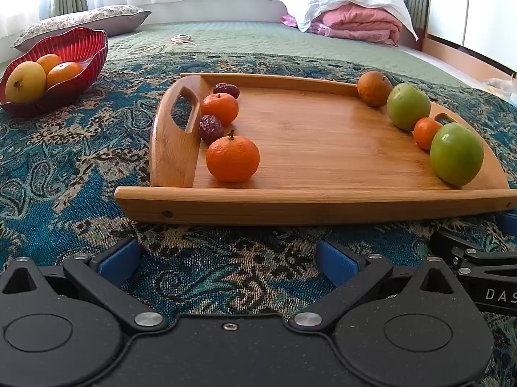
Which sits closer to the frame's left border: the small orange @ (232, 158) or the brownish-orange round fruit @ (373, 86)?
the small orange
If someone who confuses left with right were asked to point at the object on the right here, which would they point at, the green apple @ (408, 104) or the small orange @ (232, 158)?
the small orange
If this photo were printed as a transparency, would the wooden tray @ (337, 161) appear on the right or left when viewed face-up?
right
Suppose both were swapped for identical balls at the same spots. Which ball would appear larger, the brownish-orange round fruit @ (373, 86) or the small orange @ (232, 158)?
the small orange
